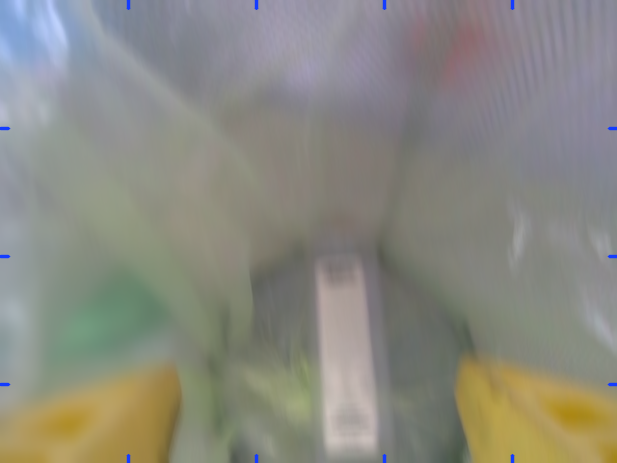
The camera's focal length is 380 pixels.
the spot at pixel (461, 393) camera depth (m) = 0.092
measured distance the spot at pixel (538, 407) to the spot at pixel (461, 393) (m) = 0.028
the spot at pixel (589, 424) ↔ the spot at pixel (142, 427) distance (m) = 0.086
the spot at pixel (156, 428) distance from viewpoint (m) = 0.081
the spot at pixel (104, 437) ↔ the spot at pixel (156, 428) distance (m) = 0.021
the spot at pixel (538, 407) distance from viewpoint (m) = 0.066
